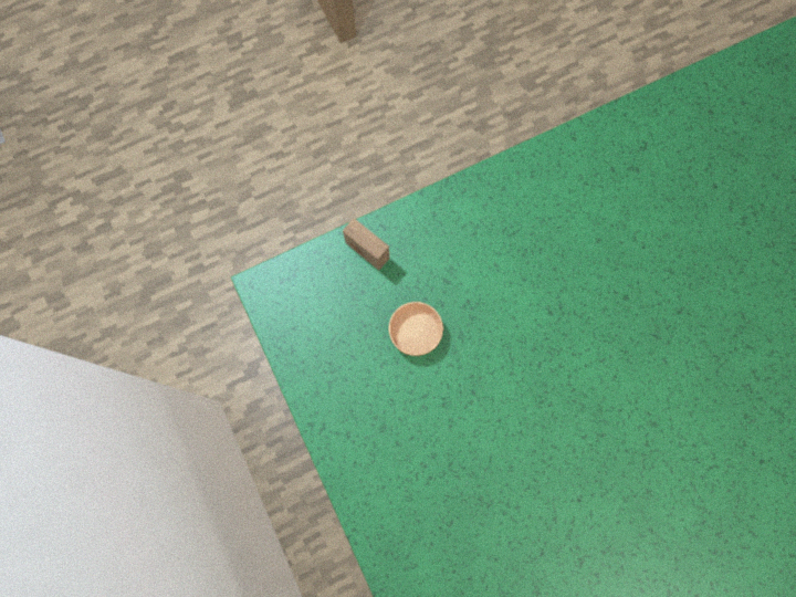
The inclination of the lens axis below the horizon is 76°.
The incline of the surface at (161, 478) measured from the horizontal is 90°.
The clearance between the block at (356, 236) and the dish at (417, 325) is 73 mm.
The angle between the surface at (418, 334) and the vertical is 90°.
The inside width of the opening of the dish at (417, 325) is 77 mm.
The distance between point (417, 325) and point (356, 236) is 165 mm.
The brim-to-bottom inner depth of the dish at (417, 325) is 25 mm.
